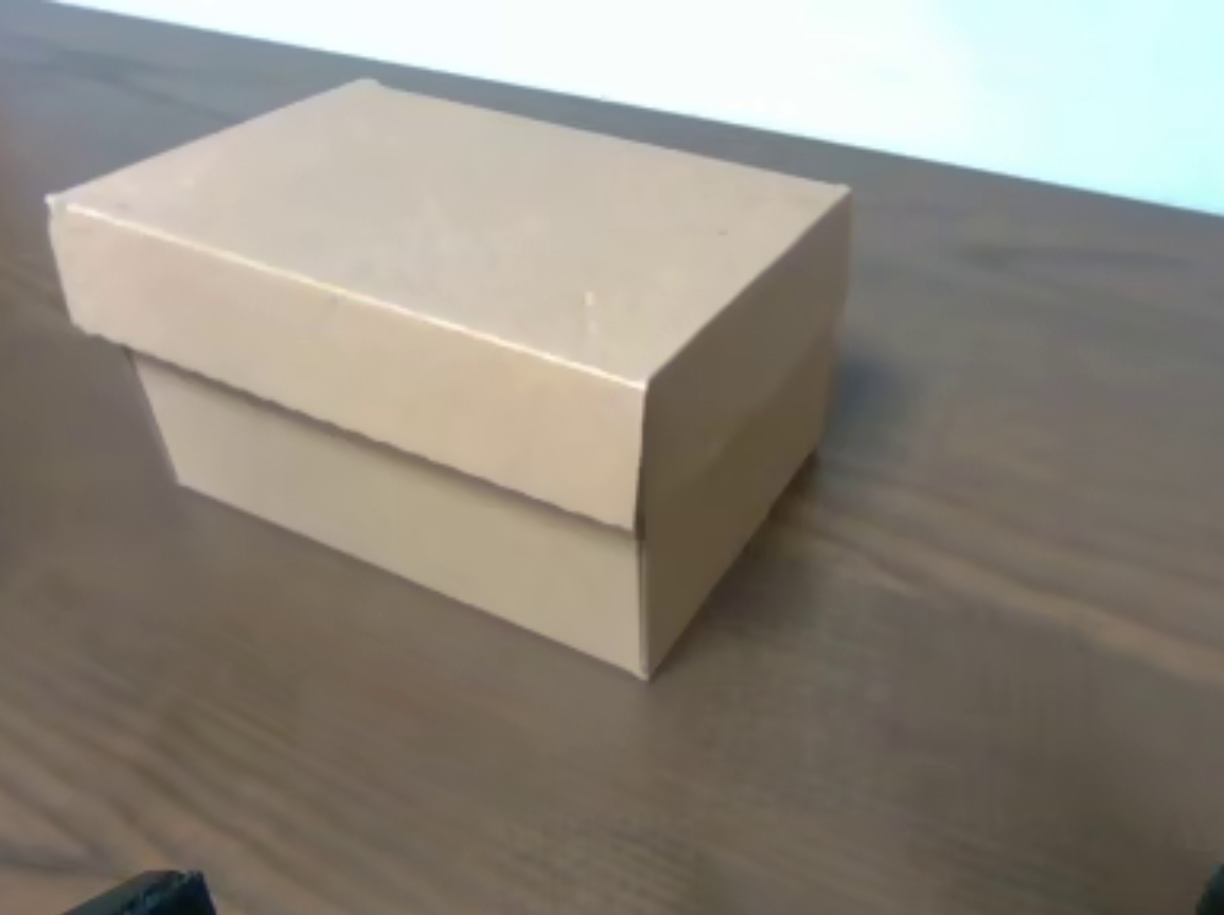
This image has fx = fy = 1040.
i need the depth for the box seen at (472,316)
Looks like 24.8 centimeters.
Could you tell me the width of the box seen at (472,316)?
Somewhere near 15.3 centimeters.
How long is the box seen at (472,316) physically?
23.6 centimeters or so.
